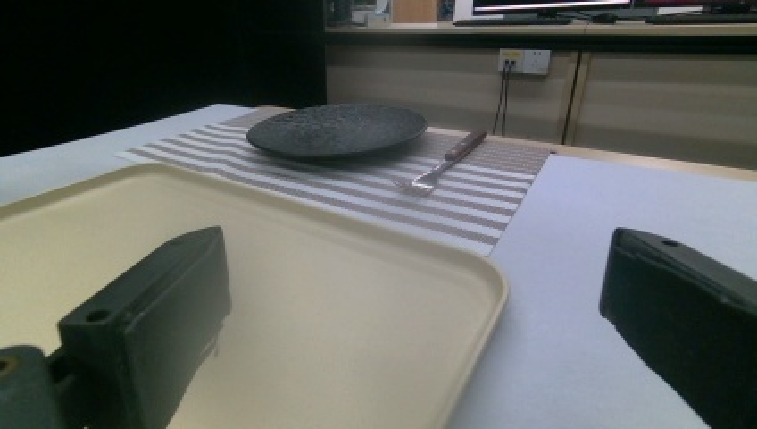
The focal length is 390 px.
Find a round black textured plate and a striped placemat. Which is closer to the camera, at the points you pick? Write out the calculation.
Round black textured plate: at (338, 129), depth: about 48.9 cm
Striped placemat: at (461, 217), depth: about 29.5 cm
Compare the depths: 29.5 < 48.9
Closer to the camera: striped placemat
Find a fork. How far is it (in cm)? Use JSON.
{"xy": [422, 185], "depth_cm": 35.0}
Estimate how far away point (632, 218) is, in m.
0.285
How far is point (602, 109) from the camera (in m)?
1.347
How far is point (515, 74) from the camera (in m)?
1.416
